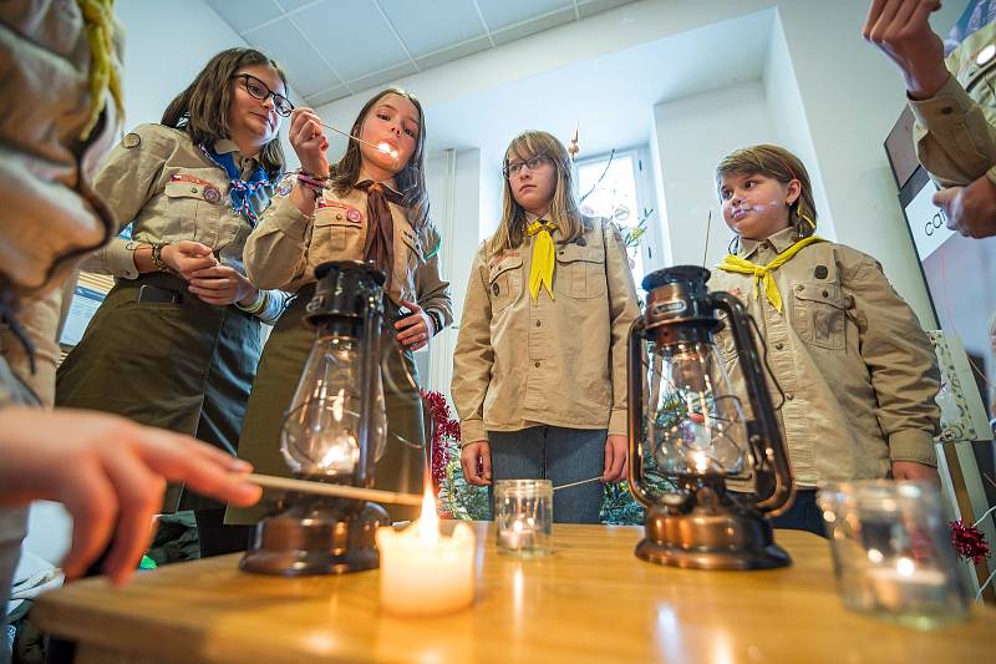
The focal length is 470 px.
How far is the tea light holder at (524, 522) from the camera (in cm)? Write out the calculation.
Opposite edges: (524, 479), (524, 556)
True size ≈ 10.2 cm
Size in pixels = 556 − 479 = 77 px
Depth = focal length × true size / size in pixels = 470 × 10.2 / 77 = 62.3 cm
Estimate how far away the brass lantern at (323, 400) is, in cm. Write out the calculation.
Opposite edges: (371, 263), (291, 577)
True size ≈ 37.0 cm
Size in pixels = √((371 − 291)² + (577 − 263)²) = 324 px
Depth = focal length × true size / size in pixels = 470 × 37.0 / 324 = 53.7 cm
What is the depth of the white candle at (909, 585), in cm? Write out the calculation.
Opposite edges: (869, 585), (949, 585)
True size ≈ 5.0 cm
Size in pixels = 949 − 869 = 80 px
Depth = focal length × true size / size in pixels = 470 × 5.0 / 80 = 29.4 cm
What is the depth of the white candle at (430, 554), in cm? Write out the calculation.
Opposite edges: (428, 487), (428, 616)
True size ≈ 8.9 cm
Size in pixels = 616 − 487 = 129 px
Depth = focal length × true size / size in pixels = 470 × 8.9 / 129 = 32.4 cm
